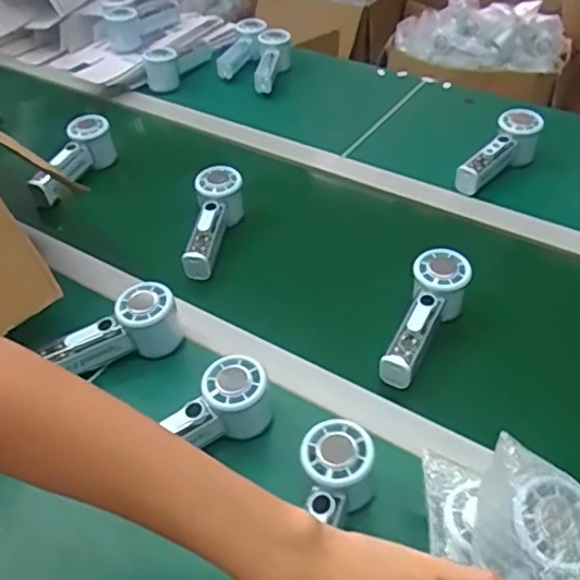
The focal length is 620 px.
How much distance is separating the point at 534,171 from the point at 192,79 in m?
0.58

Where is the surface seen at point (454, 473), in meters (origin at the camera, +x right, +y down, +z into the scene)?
(0.125, 0.140, 0.472)

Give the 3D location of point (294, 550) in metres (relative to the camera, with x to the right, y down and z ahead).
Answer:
(0.003, 0.146, 0.347)

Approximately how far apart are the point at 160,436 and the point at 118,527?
213mm

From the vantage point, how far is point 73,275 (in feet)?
2.46

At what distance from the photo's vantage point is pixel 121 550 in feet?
1.67

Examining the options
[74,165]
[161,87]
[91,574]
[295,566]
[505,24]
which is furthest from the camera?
[505,24]

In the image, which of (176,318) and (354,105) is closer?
(176,318)

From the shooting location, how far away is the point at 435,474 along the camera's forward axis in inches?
18.77

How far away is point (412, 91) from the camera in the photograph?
3.340 feet

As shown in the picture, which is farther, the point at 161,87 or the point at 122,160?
the point at 161,87

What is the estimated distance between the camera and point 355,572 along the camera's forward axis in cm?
34.9

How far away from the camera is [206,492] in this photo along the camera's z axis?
34.1cm

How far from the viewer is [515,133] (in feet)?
2.69

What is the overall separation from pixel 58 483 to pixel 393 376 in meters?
0.34

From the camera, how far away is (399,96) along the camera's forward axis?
103.3 cm

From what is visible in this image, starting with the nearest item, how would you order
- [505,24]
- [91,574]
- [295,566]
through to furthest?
1. [295,566]
2. [91,574]
3. [505,24]

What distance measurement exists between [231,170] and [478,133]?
0.38m

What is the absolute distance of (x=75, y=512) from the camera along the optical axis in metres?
0.52

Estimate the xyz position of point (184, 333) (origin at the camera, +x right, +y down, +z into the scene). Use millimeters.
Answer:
(-112, 46, 661)

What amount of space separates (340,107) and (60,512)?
80.1 centimetres

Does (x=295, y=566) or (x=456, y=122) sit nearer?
(x=295, y=566)

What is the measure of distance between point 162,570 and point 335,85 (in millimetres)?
833
